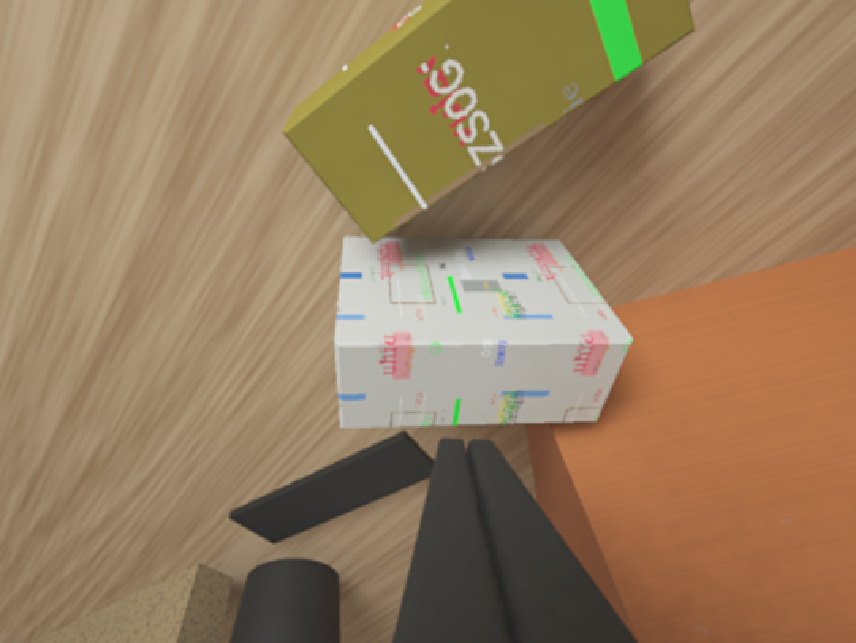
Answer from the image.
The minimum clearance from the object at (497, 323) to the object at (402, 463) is 6.8 cm.
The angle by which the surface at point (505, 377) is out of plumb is 90 deg.
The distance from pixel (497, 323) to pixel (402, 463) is 12.8 cm.
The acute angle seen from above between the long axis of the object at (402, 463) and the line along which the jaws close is 32 deg.
